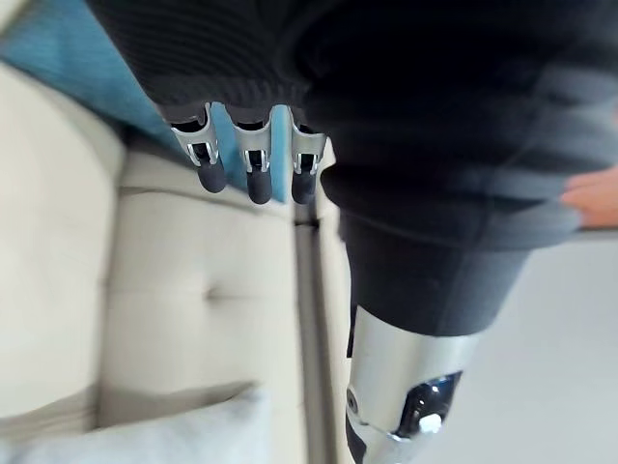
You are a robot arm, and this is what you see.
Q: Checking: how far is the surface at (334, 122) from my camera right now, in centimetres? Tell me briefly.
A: The camera is separated from the surface at (334, 122) by 6.4 cm.
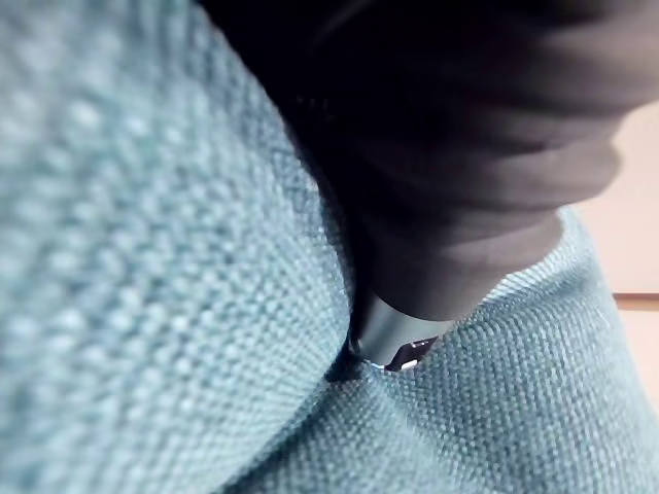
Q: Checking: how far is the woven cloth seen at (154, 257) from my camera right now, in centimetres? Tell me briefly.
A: The camera is separated from the woven cloth seen at (154, 257) by 4.5 cm.
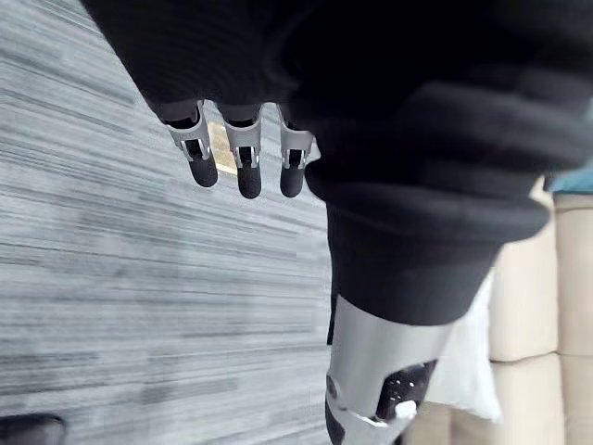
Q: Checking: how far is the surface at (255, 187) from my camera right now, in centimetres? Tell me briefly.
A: The camera is separated from the surface at (255, 187) by 18.8 cm.
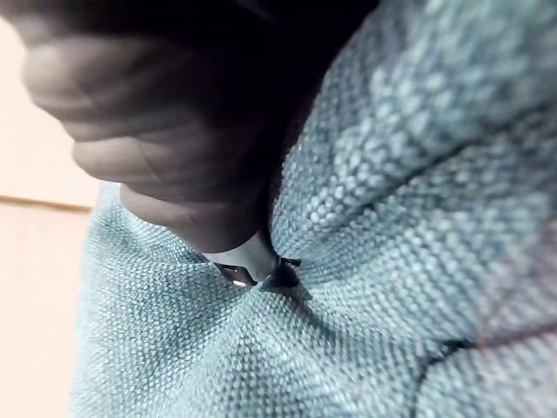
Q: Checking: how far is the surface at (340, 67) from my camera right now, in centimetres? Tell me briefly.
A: The camera is separated from the surface at (340, 67) by 4.1 cm.
